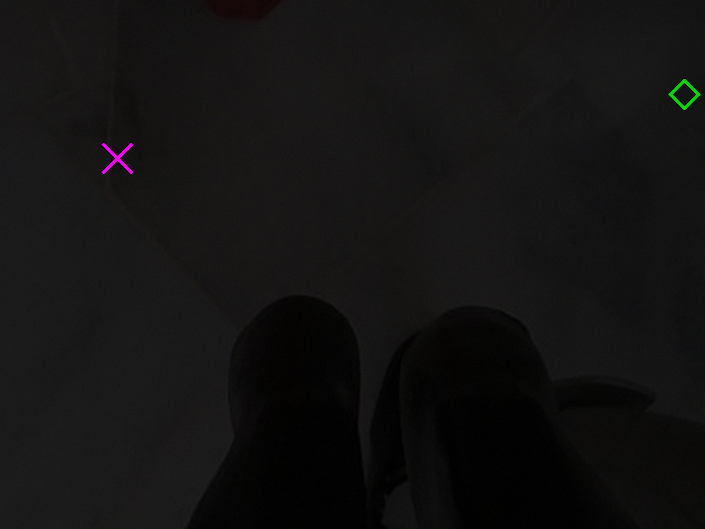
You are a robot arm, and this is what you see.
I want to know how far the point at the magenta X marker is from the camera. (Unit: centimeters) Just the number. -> 63.6
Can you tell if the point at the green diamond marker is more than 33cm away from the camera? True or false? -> True
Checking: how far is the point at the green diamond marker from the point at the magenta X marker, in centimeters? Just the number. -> 46.7
